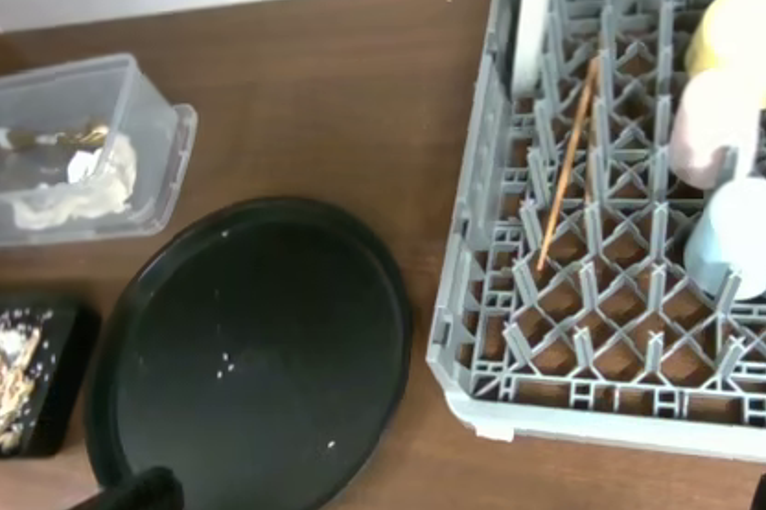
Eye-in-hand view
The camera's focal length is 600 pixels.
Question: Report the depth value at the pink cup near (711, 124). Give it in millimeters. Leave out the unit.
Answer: 469

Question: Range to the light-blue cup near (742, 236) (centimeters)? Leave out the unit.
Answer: 42.1

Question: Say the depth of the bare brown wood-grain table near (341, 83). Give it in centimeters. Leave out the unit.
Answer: 74.2

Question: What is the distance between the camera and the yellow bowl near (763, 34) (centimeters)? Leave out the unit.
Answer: 49.9

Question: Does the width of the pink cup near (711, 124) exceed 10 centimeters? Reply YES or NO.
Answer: NO

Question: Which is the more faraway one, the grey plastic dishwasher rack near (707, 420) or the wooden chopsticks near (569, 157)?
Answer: wooden chopsticks

